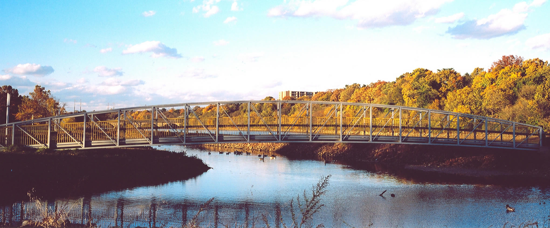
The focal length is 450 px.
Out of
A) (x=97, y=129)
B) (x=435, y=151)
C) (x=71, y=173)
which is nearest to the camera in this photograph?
(x=71, y=173)

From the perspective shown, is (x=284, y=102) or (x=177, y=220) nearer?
(x=177, y=220)

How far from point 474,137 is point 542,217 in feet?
75.9

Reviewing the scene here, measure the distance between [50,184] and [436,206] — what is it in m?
30.0

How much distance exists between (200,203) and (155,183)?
33.7ft

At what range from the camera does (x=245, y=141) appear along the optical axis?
41.9m

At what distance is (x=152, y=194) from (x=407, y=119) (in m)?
27.6

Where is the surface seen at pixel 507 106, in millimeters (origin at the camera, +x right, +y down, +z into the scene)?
(33537, -1147, 65375)

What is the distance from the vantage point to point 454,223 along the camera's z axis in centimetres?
2780

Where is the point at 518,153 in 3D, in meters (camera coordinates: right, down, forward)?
(27.20, 4.45, 50.72)

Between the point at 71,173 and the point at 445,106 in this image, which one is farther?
the point at 445,106

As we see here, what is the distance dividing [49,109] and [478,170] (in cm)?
6560

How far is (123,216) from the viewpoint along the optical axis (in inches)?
1096

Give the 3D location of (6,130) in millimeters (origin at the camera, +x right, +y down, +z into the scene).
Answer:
(-25197, 1528, 42469)

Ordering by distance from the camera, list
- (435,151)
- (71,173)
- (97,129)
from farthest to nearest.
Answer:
1. (435,151)
2. (97,129)
3. (71,173)

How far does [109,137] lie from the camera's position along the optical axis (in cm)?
3969

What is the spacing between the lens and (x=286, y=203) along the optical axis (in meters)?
33.4

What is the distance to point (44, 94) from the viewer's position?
73875 millimetres

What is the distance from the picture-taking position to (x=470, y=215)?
97.8 ft

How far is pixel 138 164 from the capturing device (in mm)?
45656

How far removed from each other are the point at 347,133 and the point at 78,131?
2908 cm

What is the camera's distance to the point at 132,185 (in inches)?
1549

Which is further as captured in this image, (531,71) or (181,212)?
(531,71)
